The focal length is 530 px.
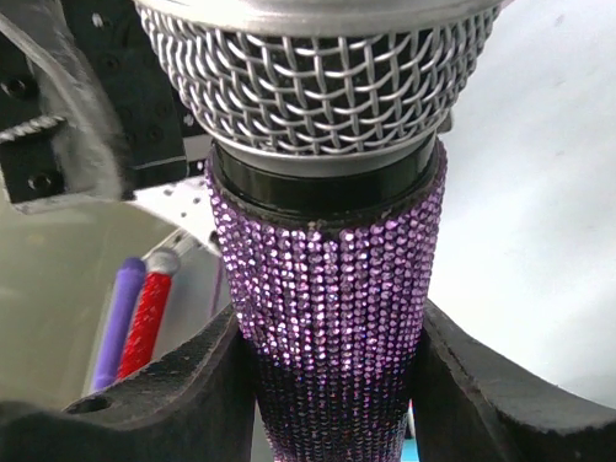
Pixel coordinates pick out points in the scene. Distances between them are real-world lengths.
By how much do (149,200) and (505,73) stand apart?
0.39 meters

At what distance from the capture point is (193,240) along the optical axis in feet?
2.91

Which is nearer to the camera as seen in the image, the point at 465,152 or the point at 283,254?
the point at 283,254

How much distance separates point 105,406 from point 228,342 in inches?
1.36

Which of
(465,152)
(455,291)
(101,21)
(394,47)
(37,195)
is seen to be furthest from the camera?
(465,152)

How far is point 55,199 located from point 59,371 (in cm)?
171.6

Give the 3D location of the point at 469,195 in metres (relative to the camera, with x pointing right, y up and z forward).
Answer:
(0.157, 0.034, 0.509)

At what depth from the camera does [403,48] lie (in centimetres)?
6.1

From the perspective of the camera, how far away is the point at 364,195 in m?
0.08

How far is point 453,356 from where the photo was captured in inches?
3.75

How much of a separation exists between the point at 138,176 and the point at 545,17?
52.9cm

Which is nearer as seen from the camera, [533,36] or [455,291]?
[455,291]

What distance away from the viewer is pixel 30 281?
1.61 metres

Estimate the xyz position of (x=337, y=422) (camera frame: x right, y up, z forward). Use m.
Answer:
(0.007, -0.042, 0.114)

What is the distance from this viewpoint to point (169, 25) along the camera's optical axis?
6.6 centimetres

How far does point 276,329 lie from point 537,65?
20.91 inches

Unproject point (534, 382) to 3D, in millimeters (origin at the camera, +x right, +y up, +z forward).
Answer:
(36, -24, 82)

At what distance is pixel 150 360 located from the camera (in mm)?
783

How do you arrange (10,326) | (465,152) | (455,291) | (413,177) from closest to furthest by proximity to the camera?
(413,177) < (455,291) < (465,152) < (10,326)

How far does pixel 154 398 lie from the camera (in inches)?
3.01

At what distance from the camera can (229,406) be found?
9.6 centimetres

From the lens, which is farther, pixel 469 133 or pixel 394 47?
pixel 469 133

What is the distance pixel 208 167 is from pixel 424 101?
0.129 ft
